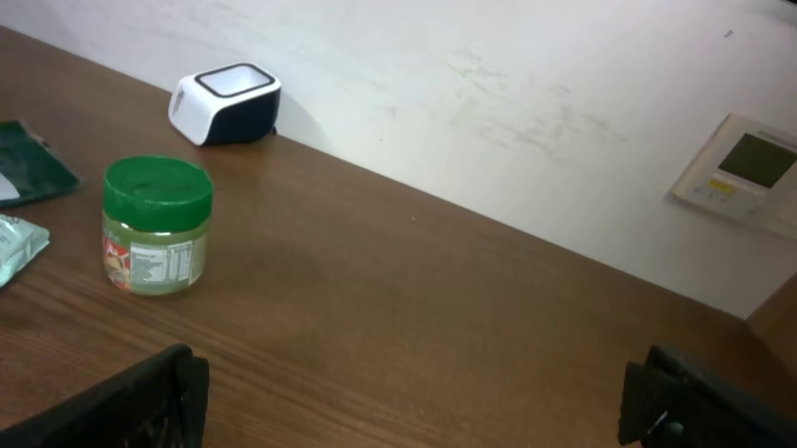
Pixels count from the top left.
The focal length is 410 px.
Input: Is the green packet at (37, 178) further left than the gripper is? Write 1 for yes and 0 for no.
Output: 1
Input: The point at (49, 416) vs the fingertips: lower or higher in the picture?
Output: lower
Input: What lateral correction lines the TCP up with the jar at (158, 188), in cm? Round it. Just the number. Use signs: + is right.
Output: -16
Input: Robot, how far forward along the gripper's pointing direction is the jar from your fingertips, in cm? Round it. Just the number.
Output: 18
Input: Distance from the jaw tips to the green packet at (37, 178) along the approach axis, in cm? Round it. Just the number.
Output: 26
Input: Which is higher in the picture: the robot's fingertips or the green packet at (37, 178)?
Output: the green packet at (37, 178)
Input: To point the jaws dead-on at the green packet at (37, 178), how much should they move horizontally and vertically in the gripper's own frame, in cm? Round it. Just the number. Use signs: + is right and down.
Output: (-31, 4)
